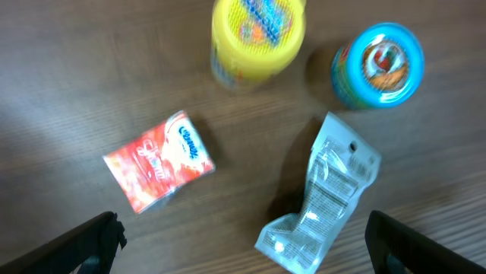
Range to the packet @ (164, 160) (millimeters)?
192mm.
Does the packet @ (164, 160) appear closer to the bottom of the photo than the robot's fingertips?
No.
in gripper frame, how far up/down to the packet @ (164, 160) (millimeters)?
28mm down.
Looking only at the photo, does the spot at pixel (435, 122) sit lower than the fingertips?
No.
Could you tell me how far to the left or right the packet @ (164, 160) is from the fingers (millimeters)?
61mm to the left.
